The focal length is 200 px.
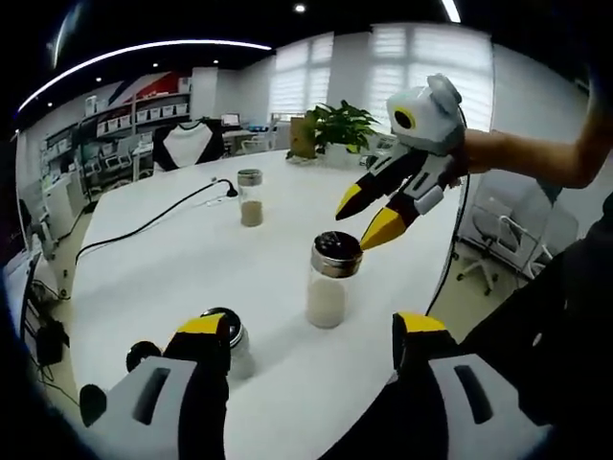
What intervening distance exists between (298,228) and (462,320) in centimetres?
141.4

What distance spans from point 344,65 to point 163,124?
386.3 centimetres

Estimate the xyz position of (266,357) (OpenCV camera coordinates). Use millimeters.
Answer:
(-55, 152, 197)

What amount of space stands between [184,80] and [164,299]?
17.066 ft

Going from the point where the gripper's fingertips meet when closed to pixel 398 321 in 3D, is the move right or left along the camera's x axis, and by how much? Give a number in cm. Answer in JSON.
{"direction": "right", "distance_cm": 5.5}

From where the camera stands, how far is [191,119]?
3.506 metres

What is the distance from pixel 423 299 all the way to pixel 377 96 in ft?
8.887

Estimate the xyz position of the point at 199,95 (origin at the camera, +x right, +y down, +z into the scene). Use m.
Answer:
(-2.665, -3.110, 3.394)

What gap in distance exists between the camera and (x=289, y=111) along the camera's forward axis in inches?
130.52

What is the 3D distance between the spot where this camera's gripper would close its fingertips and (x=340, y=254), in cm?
7.8

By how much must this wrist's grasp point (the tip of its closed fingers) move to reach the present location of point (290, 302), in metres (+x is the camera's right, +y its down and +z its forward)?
(-0.031, 0.057, 0.154)

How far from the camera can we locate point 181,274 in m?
0.288

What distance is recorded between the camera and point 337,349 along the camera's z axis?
0.216 meters

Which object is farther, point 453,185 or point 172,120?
point 172,120

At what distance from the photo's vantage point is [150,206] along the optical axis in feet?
1.602

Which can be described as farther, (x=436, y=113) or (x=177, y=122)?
(x=177, y=122)

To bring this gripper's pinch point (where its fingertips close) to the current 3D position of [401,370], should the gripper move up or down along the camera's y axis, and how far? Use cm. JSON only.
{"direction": "down", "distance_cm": 1.9}

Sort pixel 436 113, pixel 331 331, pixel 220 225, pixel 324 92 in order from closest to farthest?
pixel 436 113 → pixel 331 331 → pixel 220 225 → pixel 324 92

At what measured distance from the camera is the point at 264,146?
8.397ft

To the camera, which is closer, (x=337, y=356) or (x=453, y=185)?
(x=453, y=185)

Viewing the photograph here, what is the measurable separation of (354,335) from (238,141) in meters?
3.217

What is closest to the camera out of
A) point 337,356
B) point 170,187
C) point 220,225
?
point 337,356

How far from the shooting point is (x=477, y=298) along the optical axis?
47.40 inches

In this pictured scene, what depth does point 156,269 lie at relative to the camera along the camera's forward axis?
28.3 cm

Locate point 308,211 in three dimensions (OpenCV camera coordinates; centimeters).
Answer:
(-1.2, -4.5, 53.8)

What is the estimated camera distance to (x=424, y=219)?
0.567 meters

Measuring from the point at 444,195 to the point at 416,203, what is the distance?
931 mm
